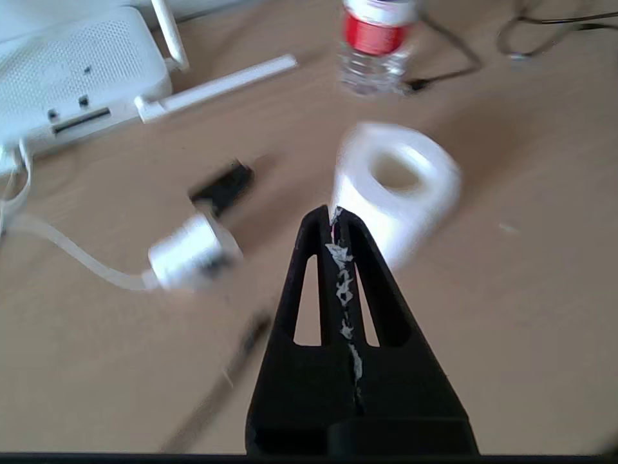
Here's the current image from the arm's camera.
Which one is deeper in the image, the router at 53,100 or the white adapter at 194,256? The router
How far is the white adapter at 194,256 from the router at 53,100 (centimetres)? 23.4 centimetres
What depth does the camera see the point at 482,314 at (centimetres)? 35.9 centimetres
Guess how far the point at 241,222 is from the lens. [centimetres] 39.4 centimetres
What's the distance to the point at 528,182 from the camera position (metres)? 0.411 metres
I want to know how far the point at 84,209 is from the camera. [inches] 15.6 inches
